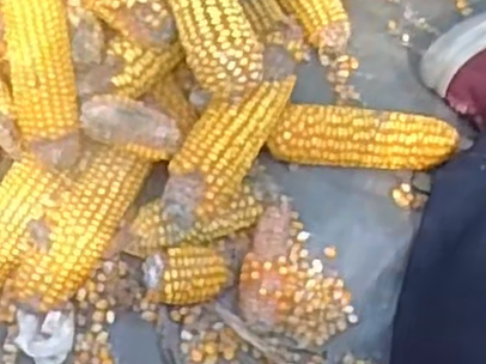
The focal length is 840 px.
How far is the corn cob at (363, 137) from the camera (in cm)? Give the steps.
Opposite edges: (271, 132), (458, 144)
True size ≈ 15.4 cm
Apparent size = √((458 − 271)² + (144 − 132)²) = 187 px
Depth = focal length × true size ÷ apparent size = 840 × 15.4 ÷ 187 = 69.2 cm
